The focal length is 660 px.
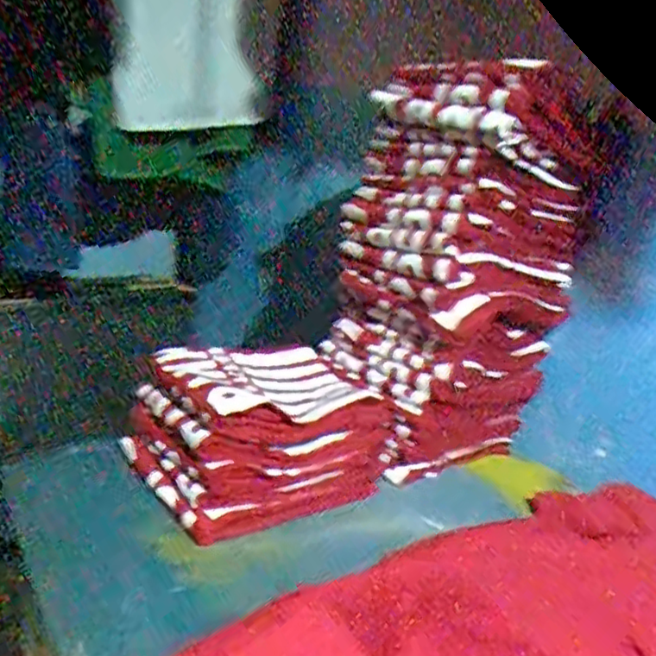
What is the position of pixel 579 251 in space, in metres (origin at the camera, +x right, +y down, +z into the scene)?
(0.337, -0.102, 0.881)

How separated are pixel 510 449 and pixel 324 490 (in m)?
0.341

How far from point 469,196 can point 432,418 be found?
0.287 m

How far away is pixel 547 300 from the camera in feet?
2.995

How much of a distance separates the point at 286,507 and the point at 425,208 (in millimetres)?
398

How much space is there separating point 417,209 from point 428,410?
256 mm

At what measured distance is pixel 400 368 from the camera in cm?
87.6

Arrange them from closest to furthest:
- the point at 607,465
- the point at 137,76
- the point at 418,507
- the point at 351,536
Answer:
the point at 351,536 → the point at 418,507 → the point at 607,465 → the point at 137,76

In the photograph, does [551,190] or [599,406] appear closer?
[551,190]

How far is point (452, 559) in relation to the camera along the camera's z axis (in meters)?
0.629

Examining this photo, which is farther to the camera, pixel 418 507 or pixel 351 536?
pixel 418 507

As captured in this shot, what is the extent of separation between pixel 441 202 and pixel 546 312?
24.7 centimetres

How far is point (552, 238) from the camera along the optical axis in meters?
0.859

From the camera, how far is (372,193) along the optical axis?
0.890 meters

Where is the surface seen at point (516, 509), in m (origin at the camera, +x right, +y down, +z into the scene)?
(0.251, 0.241, 0.874)

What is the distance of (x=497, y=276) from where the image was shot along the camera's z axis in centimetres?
85.9

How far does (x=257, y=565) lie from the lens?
2.236 feet

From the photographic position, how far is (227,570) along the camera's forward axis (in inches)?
26.55

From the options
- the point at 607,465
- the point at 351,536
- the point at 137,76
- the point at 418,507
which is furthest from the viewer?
the point at 137,76

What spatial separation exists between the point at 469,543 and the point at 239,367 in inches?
14.34

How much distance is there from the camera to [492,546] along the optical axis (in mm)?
659

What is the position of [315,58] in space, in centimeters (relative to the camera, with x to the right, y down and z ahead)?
(-1.7, -37.0, 90.3)

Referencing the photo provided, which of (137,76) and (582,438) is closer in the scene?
(582,438)
